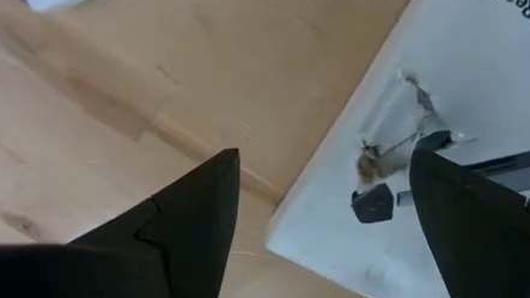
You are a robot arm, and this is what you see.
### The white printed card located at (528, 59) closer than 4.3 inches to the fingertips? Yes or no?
Yes.

